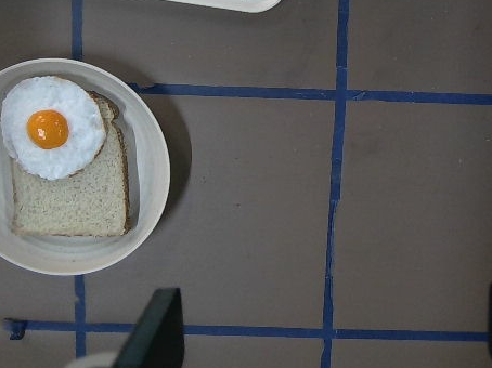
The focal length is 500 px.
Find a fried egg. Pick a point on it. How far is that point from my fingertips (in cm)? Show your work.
Where the fingertips would meet: pixel (331, 296), depth ≈ 16.0 cm
Fried egg: pixel (52, 128), depth ≈ 44.0 cm
Ahead = object depth - fingertip depth = 44.0 - 16.0 = 28.0 cm
Right of the fingertips ≈ -22.3 cm
Down from the fingertips ≈ -4.6 cm
Total distance = √(ahead² + right² + down²) = √(28.0² + (-22.3)² + (-4.6)²) = 36.1 cm
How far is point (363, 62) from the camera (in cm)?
46.6
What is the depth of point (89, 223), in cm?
46.2
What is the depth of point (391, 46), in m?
0.465
